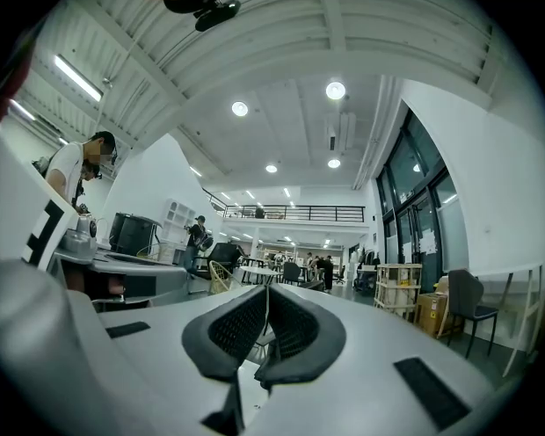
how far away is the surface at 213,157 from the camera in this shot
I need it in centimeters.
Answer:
648.1 cm.
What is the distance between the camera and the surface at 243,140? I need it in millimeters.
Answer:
About 5228 mm.
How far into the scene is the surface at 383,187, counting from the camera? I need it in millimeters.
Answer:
4214 mm.
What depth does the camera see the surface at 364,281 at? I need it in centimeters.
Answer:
The surface at 364,281 sits about 344.9 cm away.
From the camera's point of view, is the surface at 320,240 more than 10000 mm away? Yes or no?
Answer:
No.
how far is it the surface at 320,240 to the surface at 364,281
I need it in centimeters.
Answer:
Estimated: 337.2 cm.
